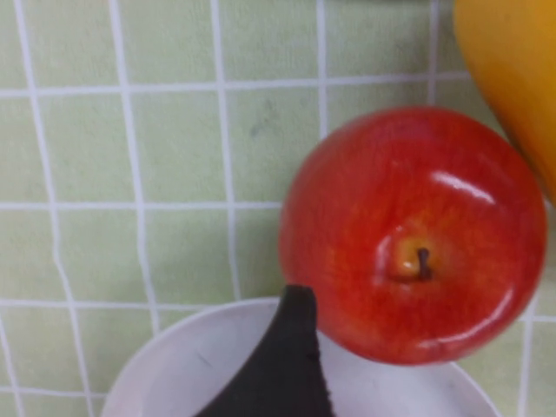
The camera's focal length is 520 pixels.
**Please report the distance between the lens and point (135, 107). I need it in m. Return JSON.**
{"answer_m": 0.218}

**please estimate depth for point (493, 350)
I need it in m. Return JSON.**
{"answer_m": 0.217}

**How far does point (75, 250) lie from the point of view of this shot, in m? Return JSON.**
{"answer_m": 0.244}

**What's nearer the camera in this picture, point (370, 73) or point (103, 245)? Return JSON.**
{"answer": "point (370, 73)"}

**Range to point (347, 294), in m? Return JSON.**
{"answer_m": 0.149}

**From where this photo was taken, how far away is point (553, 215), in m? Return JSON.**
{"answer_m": 0.197}

